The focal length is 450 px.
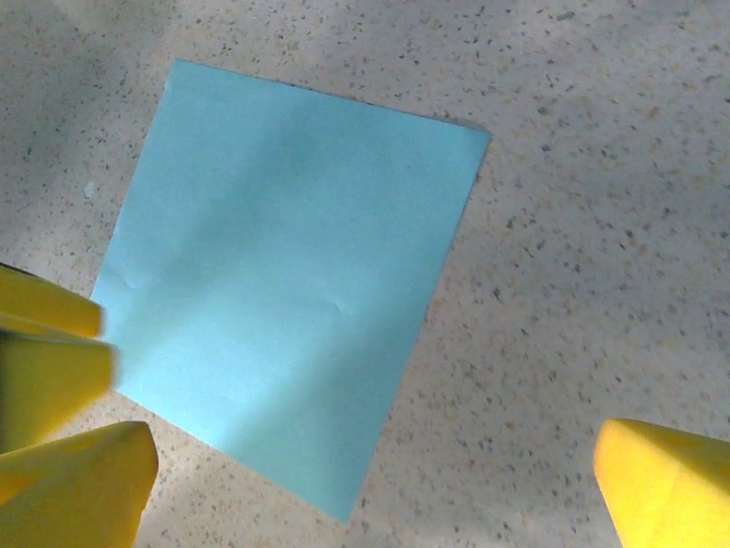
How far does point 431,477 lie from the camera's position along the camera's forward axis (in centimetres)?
20.1

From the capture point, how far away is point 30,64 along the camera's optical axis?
12.04 inches

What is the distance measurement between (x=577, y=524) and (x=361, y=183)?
178mm

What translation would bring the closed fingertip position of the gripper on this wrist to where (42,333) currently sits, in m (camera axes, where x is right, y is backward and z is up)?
(-0.092, -0.031, 0.019)

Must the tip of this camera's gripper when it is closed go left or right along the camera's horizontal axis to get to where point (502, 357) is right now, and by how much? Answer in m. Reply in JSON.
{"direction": "right", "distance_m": 0.058}

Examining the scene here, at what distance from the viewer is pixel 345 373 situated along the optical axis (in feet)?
0.714

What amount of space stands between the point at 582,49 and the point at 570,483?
0.187m

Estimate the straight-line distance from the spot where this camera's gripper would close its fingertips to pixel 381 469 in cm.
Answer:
12.8

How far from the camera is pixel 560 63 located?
0.198m

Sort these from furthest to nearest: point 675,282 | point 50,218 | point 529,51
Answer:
point 50,218, point 529,51, point 675,282

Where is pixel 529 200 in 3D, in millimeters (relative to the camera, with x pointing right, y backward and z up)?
(72, -198, 35)

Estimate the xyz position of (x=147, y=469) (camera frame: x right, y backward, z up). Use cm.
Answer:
(-4.6, -9.2, -4.0)

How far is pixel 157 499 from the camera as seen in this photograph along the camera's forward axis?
0.802ft

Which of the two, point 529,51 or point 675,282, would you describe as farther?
point 529,51

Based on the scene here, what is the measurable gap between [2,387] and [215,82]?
203 mm

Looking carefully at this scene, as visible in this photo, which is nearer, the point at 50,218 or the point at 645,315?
the point at 645,315

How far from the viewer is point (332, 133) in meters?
0.230

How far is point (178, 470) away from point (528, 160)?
24.0cm

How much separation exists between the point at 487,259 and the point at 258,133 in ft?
0.463

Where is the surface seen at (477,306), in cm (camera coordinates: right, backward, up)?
(5.0, -20.1, -1.3)

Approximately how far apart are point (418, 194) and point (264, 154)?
0.089m

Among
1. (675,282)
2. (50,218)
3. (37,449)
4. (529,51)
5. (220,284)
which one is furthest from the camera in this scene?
(50,218)

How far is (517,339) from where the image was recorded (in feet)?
0.638

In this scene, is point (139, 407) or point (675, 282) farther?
point (139, 407)

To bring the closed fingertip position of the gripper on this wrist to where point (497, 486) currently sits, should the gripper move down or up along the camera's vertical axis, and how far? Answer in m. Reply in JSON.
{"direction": "down", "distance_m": 0.056}

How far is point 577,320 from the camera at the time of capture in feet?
0.616

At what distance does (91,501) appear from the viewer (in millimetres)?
75
